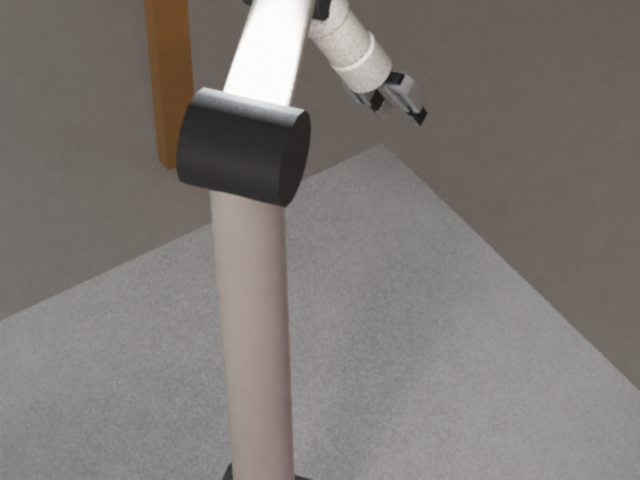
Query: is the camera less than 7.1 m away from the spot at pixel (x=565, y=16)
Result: yes
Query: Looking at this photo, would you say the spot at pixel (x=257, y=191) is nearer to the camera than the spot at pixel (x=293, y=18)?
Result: yes
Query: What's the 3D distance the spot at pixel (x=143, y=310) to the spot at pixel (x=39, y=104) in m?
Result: 1.49
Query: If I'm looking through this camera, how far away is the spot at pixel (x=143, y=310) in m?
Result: 2.21
